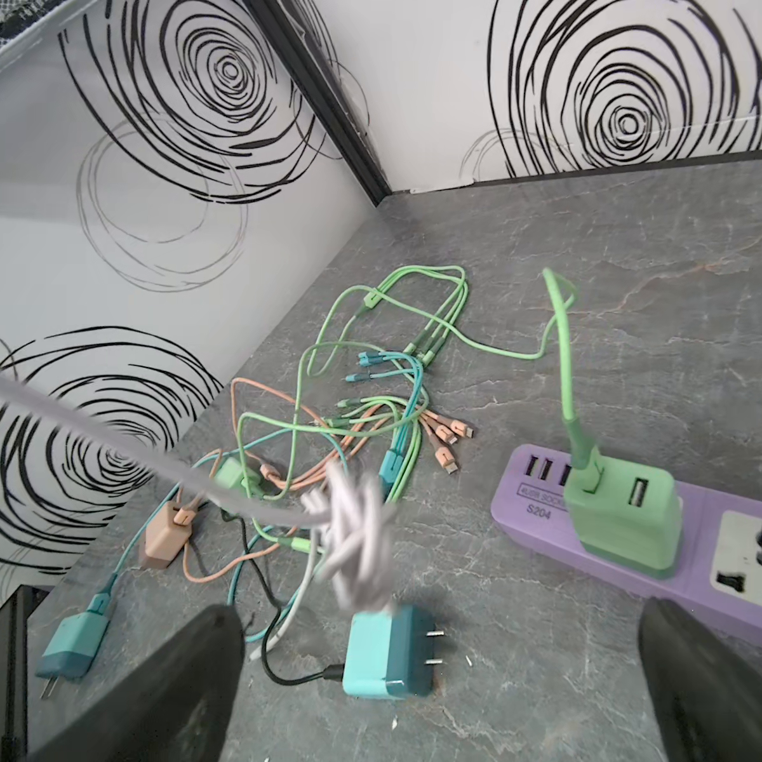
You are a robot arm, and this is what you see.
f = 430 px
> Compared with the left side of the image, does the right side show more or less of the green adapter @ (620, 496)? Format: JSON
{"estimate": "more"}
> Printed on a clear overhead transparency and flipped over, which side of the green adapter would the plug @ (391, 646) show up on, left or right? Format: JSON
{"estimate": "right"}
